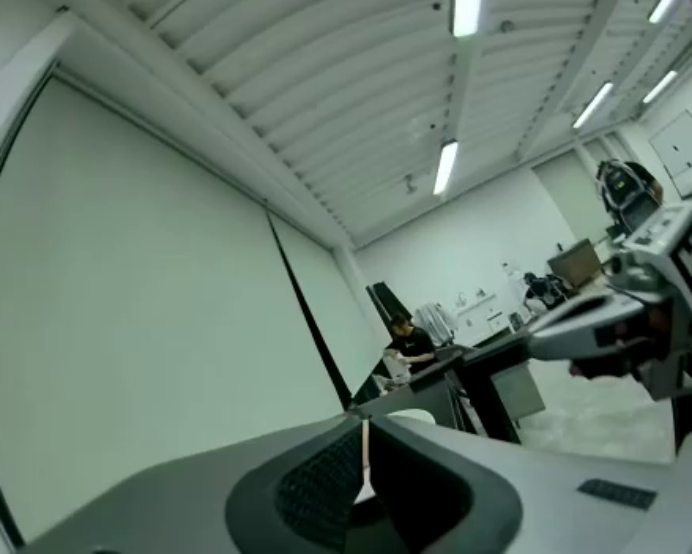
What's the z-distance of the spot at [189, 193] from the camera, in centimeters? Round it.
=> 118
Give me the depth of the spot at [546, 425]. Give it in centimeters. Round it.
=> 122
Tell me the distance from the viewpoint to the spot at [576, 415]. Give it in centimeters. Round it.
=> 109
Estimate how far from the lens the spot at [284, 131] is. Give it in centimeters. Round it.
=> 194
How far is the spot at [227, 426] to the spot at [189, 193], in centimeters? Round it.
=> 118
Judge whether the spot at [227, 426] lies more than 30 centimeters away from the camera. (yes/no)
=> Yes
